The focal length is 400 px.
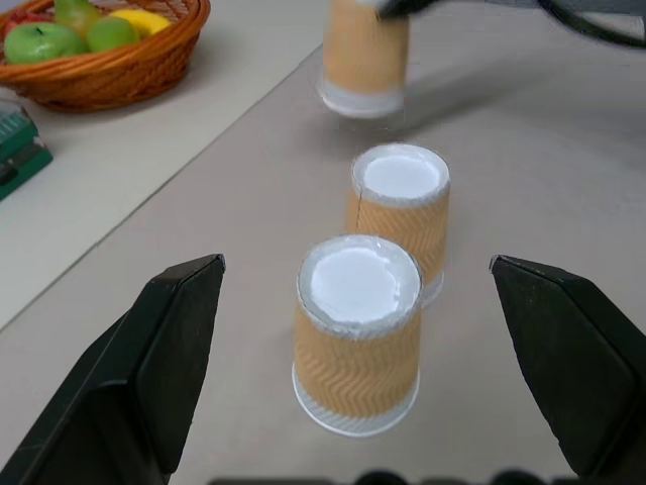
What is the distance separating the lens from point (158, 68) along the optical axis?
426 mm

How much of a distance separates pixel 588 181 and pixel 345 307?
0.27m

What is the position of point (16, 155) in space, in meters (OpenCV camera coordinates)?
(-0.272, -0.081, 0.350)

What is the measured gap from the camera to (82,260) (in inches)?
11.41

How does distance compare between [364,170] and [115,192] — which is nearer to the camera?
[364,170]

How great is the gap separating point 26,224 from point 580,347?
384 millimetres

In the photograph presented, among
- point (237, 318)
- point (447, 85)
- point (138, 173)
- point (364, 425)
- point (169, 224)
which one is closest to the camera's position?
point (364, 425)

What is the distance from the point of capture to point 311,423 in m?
0.20

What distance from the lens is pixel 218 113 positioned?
0.42m

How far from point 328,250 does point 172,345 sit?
10.1 centimetres

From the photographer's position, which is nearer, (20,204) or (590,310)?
(590,310)

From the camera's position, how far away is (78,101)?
16.43 inches

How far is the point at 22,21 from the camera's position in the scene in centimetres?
48.9

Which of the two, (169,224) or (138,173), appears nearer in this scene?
(169,224)

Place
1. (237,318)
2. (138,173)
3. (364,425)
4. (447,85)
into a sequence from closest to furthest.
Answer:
(364,425) → (237,318) → (138,173) → (447,85)

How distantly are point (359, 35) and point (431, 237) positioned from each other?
159 mm

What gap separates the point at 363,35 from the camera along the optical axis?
0.898 feet

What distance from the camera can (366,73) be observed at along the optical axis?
290 millimetres

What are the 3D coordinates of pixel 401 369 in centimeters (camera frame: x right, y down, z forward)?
(3.3, 5.2, 16.7)

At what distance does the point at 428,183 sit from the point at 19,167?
14.29 inches

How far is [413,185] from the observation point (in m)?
0.20

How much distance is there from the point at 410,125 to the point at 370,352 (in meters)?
0.28

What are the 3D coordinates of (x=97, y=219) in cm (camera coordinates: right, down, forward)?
(-18.1, -2.1, 32.0)
